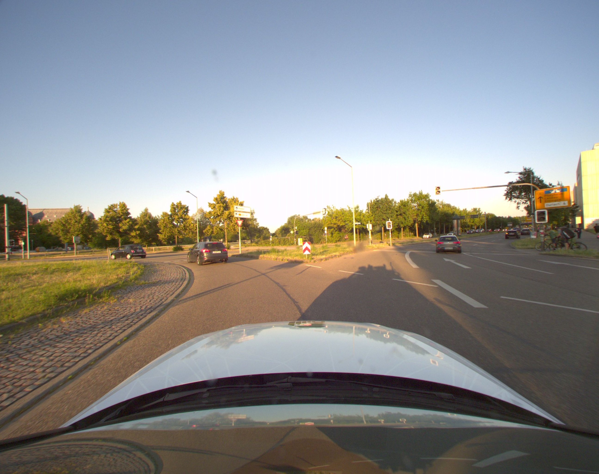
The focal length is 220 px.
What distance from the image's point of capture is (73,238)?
1475 inches

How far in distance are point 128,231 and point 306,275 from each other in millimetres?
46029

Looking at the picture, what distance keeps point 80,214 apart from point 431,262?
62.1 metres

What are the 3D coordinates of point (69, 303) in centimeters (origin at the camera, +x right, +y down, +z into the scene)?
(-523, 150, 500)

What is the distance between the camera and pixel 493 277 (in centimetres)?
756

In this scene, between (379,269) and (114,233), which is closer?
(379,269)

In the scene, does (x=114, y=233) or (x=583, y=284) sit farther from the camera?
(x=114, y=233)

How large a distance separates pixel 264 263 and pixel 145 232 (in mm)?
40774

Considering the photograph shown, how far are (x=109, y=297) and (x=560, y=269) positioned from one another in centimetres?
1540

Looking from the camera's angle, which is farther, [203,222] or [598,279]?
[203,222]

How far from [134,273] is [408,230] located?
78.8 metres

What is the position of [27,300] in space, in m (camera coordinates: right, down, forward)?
(-6.45, 1.49, 5.23)

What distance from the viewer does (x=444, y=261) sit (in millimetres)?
12097

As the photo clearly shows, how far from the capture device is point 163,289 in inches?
265

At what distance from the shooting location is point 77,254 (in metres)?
45.7

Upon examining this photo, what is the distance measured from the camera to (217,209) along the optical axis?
125 ft

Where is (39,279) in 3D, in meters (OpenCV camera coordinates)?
(-10.16, 1.64, 8.62)

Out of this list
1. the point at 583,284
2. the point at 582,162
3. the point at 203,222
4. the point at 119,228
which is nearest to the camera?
the point at 583,284

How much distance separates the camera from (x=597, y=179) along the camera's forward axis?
6600cm

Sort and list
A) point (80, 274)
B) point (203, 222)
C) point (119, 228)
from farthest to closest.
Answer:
point (203, 222) > point (119, 228) > point (80, 274)

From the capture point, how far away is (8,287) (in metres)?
6.61

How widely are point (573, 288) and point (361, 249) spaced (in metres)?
15.9

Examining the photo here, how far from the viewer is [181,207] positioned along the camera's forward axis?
41581mm
